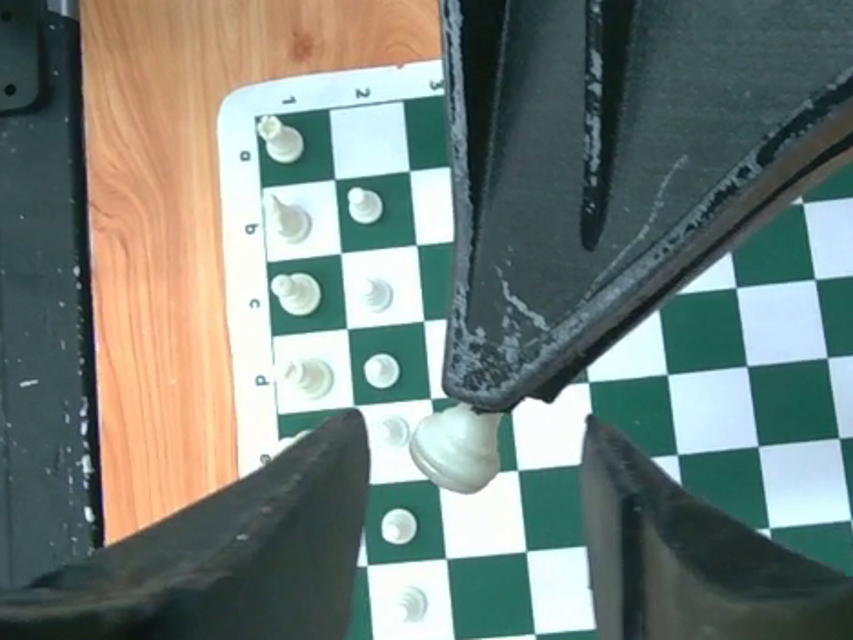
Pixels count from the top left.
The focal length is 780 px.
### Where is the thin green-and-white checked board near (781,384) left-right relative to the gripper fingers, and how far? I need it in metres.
right by 0.13m

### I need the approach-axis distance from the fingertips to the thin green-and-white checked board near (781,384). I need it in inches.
5in

